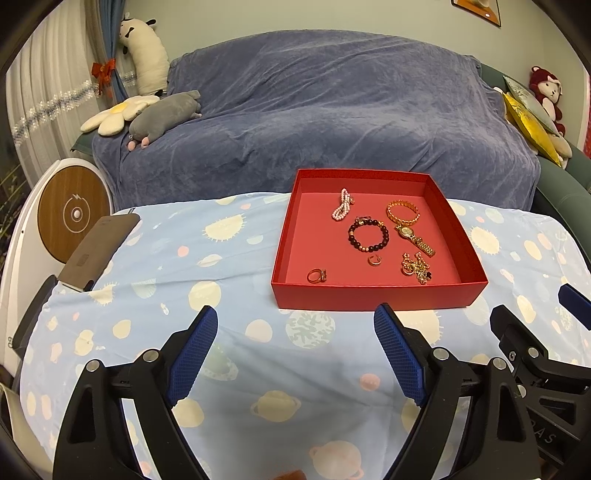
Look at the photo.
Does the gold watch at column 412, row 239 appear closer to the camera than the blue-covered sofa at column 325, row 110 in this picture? yes
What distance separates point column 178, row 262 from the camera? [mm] From the lens, point column 178, row 262 is about 309 mm away.
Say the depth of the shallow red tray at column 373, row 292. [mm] From the lens, the shallow red tray at column 373, row 292 is about 211 mm away.
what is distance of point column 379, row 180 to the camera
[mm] Point column 379, row 180 sits 371 mm from the camera.
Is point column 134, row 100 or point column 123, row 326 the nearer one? The nearer to the camera, of point column 134, row 100 and point column 123, row 326, is point column 123, row 326.
